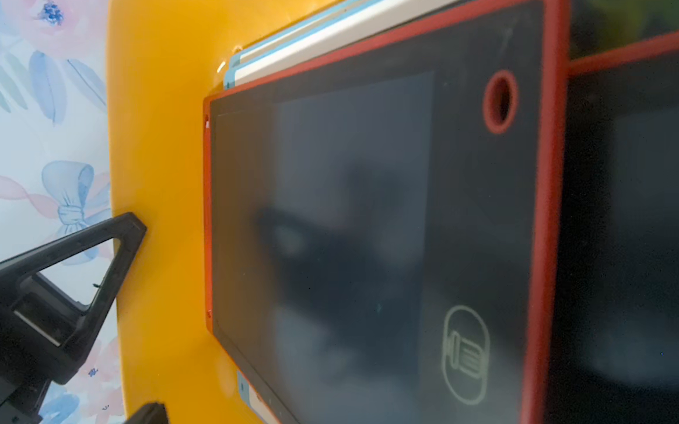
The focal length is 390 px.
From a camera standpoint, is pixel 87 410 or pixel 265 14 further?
pixel 87 410

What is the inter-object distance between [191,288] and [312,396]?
0.456ft

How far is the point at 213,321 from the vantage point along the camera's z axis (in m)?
0.251

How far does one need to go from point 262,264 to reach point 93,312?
0.115m

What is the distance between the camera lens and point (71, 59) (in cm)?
55.9

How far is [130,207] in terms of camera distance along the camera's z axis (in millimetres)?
241

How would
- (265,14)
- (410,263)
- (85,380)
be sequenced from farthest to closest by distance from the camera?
(85,380) → (265,14) → (410,263)

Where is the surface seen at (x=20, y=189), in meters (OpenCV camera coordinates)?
(-0.445, -0.029, 0.552)

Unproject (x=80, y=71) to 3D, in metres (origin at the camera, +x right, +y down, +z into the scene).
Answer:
(-0.374, -0.190, 0.568)

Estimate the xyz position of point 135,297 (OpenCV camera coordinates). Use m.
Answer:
(-0.127, 0.049, 0.247)

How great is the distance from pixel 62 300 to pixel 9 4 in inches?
19.37

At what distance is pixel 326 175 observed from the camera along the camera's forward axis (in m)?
0.141

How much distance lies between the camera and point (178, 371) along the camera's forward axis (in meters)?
0.247

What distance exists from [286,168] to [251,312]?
7.9 centimetres

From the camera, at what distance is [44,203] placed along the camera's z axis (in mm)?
571

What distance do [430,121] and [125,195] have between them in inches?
8.08

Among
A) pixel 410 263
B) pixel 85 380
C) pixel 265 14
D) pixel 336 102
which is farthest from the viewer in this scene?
pixel 85 380

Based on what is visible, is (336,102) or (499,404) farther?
(336,102)

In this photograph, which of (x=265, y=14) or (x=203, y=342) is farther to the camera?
(x=203, y=342)

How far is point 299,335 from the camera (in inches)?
6.47

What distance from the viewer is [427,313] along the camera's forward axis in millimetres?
106

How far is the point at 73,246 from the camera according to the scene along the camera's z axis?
0.232 metres

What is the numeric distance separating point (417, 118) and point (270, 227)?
0.318 feet
